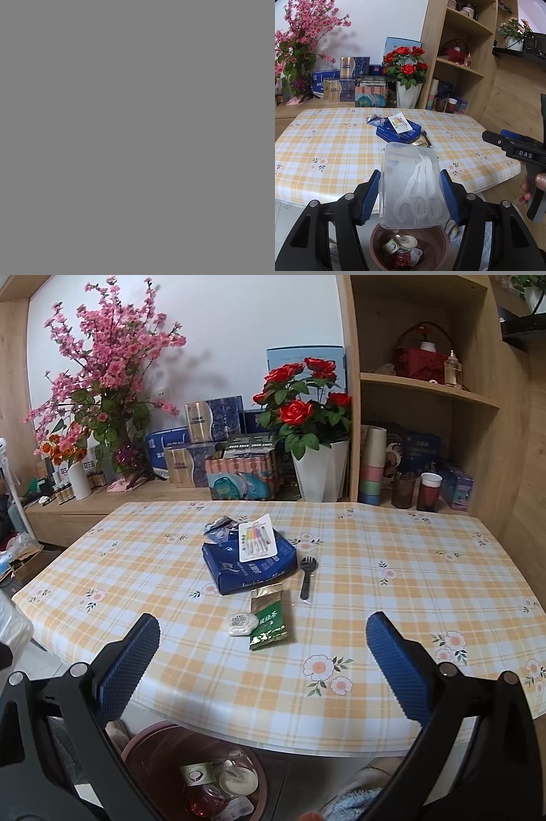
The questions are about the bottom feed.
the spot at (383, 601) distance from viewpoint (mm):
384
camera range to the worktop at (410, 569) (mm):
443
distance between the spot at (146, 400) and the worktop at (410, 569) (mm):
1267
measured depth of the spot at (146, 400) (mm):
986
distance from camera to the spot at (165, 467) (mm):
1075
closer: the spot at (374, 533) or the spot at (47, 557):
spot at (374, 533)
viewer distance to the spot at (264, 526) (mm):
518
